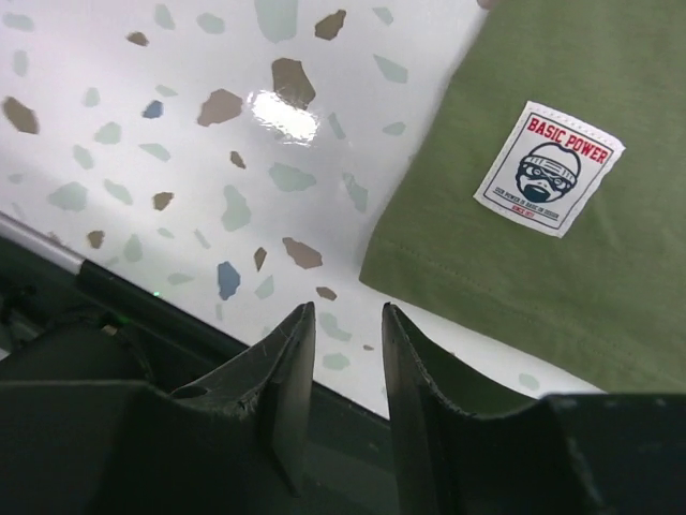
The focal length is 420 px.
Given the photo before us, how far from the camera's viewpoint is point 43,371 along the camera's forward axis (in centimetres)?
18.2

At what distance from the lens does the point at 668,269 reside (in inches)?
6.65

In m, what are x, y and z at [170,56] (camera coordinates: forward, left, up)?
(0.172, 0.075, 0.086)

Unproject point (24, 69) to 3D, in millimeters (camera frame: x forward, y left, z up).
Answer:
(187, 147, 87)

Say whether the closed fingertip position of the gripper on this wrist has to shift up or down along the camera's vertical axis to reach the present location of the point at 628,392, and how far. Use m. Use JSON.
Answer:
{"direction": "down", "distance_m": 0.042}

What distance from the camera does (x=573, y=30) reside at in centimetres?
14.3

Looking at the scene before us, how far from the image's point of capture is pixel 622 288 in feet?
0.575

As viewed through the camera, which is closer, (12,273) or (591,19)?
(591,19)

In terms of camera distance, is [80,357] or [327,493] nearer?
[80,357]

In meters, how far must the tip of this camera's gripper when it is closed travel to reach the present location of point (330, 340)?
0.069

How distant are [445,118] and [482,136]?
0.053 feet

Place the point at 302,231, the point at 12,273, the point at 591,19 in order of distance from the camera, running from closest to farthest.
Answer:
the point at 591,19, the point at 302,231, the point at 12,273

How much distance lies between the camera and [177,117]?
18.2cm

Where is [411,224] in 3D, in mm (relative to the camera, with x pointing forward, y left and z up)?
(181, -25, 17)

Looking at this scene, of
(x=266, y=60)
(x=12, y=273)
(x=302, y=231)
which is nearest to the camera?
(x=266, y=60)

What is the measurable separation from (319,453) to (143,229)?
0.515ft

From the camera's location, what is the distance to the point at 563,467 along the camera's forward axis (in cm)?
3.0

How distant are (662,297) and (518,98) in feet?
0.339

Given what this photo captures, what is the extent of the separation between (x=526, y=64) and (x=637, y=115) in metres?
0.044

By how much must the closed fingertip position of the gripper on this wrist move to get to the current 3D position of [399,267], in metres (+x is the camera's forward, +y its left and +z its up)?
(0.041, -0.023, 0.016)

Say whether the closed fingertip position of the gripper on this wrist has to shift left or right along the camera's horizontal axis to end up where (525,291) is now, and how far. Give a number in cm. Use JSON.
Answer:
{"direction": "right", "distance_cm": 7.7}

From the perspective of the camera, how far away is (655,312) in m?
0.177

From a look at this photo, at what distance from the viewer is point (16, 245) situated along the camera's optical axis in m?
0.225

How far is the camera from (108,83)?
182 mm

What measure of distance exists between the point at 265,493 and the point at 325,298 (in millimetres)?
138

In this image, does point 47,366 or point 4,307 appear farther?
point 4,307

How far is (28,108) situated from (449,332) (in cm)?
22.3
